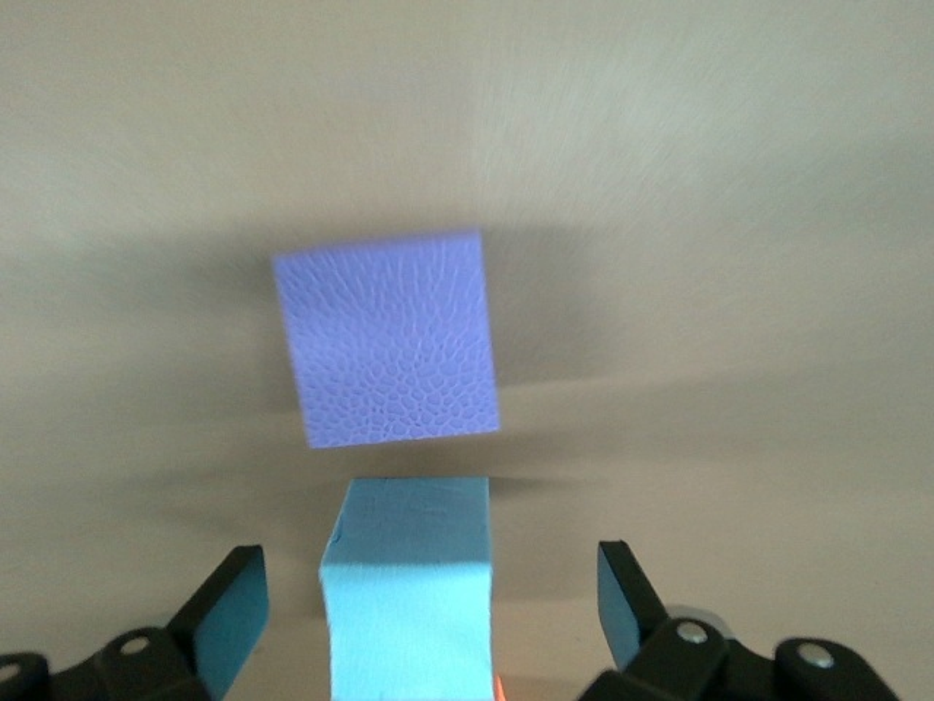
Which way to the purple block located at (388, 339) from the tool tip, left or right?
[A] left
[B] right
A
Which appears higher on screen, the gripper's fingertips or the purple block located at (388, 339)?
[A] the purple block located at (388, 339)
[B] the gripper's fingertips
A
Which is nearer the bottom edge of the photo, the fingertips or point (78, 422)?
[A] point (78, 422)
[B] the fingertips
B
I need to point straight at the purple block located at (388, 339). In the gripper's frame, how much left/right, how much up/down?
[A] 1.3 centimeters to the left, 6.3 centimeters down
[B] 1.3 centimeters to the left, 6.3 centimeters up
B
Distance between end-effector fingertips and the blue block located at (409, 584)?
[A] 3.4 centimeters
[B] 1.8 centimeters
B
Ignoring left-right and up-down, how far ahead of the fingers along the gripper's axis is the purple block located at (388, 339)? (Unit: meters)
0.006 meters.
